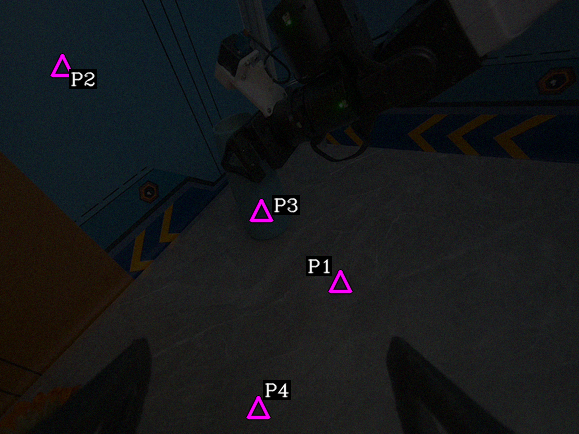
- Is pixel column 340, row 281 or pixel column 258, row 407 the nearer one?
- Pixel column 258, row 407.
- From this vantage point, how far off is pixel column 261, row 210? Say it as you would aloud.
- Forty-four centimetres.
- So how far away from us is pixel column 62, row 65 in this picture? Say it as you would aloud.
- Thirty-five centimetres.
